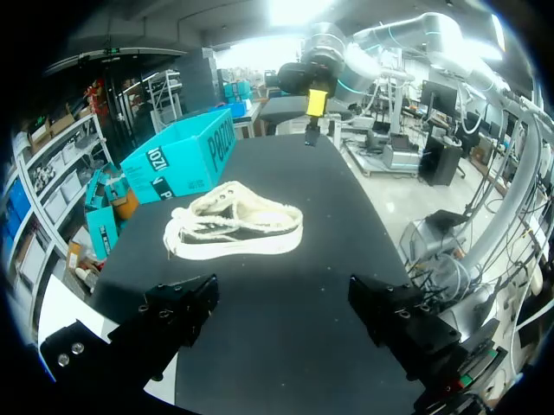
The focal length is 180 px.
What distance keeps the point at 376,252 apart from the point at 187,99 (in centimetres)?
196.8

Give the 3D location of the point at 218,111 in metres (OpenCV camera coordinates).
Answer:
(-0.266, -0.422, 0.645)

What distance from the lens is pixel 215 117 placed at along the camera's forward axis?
0.66 meters

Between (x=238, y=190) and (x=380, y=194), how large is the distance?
1598mm

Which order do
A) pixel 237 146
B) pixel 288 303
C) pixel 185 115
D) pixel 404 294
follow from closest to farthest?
1. pixel 404 294
2. pixel 288 303
3. pixel 237 146
4. pixel 185 115

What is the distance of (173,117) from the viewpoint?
2935 millimetres

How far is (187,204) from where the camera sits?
1.426 ft

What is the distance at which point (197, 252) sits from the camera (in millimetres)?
294

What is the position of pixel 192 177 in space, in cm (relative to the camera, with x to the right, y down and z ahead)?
(-23.4, -9.3, 42.9)

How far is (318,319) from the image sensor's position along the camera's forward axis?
0.22 m

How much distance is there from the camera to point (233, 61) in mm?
3903

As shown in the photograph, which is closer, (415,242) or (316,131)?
(316,131)

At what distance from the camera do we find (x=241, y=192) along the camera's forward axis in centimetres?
30.1

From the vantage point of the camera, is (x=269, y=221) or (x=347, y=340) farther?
(x=269, y=221)

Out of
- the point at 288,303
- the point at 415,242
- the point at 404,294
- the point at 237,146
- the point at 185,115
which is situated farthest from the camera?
the point at 185,115

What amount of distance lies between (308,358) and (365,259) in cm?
18.2

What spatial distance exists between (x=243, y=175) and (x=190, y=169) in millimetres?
158

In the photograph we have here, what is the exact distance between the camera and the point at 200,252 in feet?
0.96

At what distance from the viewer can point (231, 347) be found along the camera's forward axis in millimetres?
191

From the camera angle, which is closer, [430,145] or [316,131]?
[316,131]

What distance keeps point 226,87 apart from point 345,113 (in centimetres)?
125.8

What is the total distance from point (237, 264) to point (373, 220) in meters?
0.28

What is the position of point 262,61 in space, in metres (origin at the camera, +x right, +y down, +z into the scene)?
(-0.557, -4.257, 3.808)
